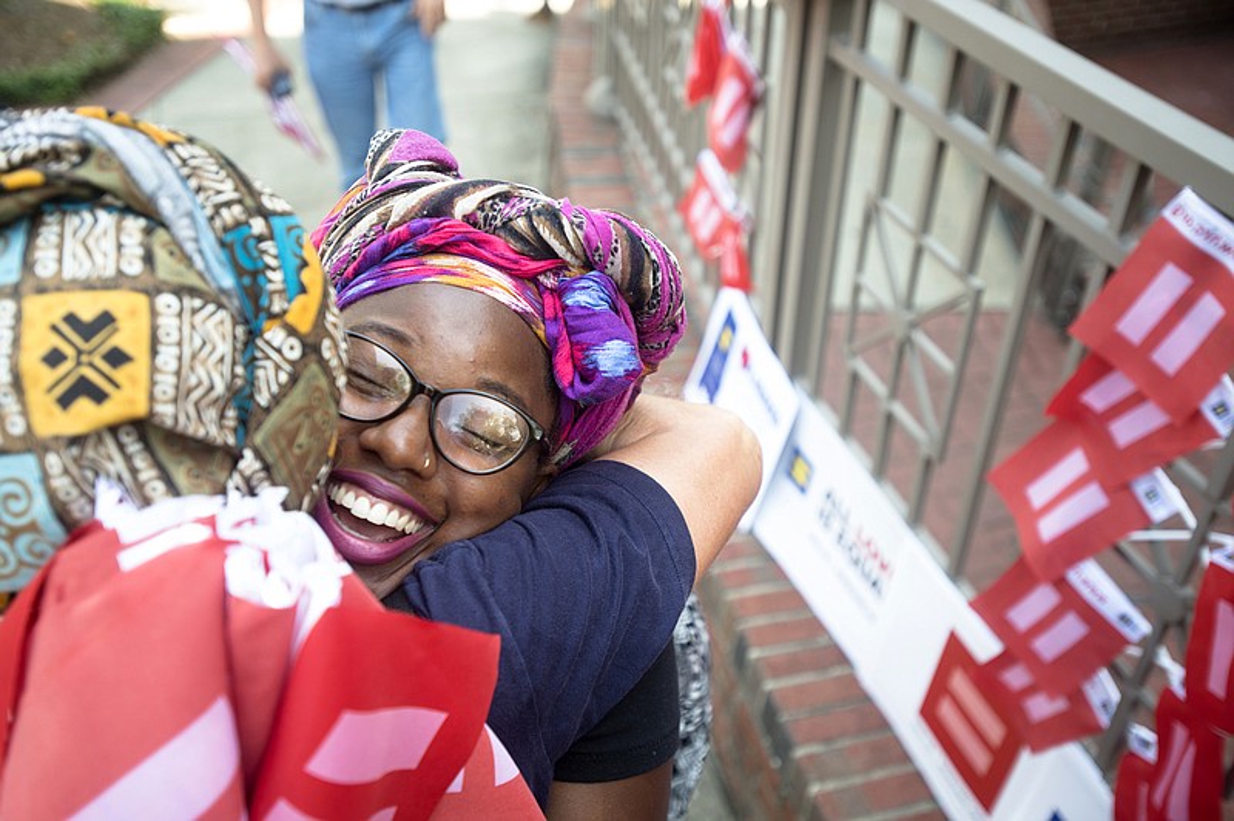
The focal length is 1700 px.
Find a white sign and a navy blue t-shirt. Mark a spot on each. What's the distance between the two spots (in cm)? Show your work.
White sign: at (744, 381), depth ≈ 207.7 cm
Navy blue t-shirt: at (566, 602), depth ≈ 117.1 cm
Difference across the image ≈ 25.2 cm
Depth difference = 207.7 − 117.1 = 90.6 cm
Straight-line distance = √(difference across the image² + depth difference²) = √(25.2² + 90.6²) = 94.0 cm
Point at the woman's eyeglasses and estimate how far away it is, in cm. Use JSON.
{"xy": [451, 412], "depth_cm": 126.6}
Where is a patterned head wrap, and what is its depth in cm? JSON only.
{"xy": [520, 269], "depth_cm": 129.7}
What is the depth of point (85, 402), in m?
0.921
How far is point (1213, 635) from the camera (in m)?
1.456
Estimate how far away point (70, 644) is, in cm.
89.3
